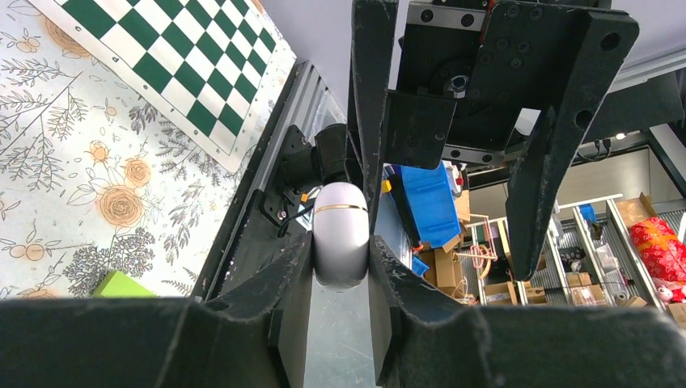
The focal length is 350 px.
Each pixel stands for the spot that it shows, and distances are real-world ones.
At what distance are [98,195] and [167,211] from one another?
69 millimetres

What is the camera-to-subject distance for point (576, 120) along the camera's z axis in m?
0.16

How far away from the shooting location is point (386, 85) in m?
0.17

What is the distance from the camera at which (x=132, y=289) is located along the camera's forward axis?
1.012ft

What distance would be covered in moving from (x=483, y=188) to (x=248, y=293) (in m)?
5.10

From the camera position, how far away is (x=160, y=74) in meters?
0.41

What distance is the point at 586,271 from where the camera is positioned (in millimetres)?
3571

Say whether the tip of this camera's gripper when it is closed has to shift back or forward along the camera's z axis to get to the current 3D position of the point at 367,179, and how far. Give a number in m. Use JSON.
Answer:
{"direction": "forward", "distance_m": 0.021}

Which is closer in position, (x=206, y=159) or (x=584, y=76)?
(x=584, y=76)

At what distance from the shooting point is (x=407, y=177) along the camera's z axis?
0.95 m

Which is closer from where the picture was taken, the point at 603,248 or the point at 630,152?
the point at 603,248

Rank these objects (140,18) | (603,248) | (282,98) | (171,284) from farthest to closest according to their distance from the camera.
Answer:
1. (603,248)
2. (282,98)
3. (140,18)
4. (171,284)

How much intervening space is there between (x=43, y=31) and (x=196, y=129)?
164mm

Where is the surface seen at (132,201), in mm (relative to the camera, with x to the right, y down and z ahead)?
(-210, 4, 341)

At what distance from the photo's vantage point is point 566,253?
375.7 cm

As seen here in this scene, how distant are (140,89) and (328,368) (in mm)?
468

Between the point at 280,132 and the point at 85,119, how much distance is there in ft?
0.98

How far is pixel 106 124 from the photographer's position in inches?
13.30

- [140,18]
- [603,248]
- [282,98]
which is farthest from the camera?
[603,248]

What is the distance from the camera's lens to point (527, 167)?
0.18m

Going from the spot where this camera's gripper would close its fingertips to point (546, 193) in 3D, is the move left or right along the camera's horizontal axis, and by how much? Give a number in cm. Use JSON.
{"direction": "right", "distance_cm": 9.6}

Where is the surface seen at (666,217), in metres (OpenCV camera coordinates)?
(3.370, 0.203, 3.598)

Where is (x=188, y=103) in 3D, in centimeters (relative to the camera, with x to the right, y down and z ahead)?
(-19.6, -11.8, 43.3)

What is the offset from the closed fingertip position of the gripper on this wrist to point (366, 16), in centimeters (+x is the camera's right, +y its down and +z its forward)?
(1.2, -10.3, 1.1)

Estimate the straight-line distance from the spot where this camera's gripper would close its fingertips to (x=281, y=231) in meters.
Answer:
0.38

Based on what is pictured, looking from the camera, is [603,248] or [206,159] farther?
[603,248]

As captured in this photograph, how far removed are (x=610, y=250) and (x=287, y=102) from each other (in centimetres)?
406.7
